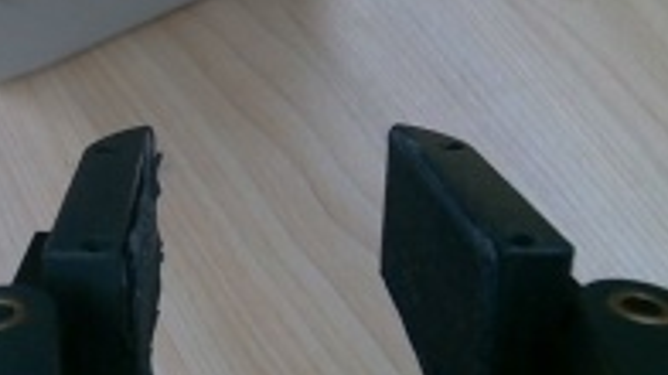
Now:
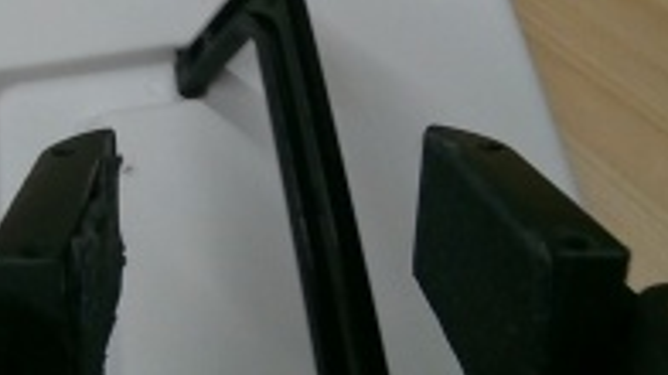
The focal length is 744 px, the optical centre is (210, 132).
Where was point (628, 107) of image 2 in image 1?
out of view
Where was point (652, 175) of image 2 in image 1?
out of view
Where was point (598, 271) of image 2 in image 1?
on the gripper
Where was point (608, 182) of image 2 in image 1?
out of view
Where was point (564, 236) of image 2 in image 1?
on the gripper
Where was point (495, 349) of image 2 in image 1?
on the gripper
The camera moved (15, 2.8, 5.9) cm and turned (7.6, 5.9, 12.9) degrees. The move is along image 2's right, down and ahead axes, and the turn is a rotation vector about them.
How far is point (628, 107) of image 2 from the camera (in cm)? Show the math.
Match in image 1: out of view, so can't triangulate
Estimated depth ≈ 20.7 cm
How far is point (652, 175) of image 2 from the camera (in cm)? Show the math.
Match in image 1: out of view, so can't triangulate
Estimated depth ≈ 19.9 cm
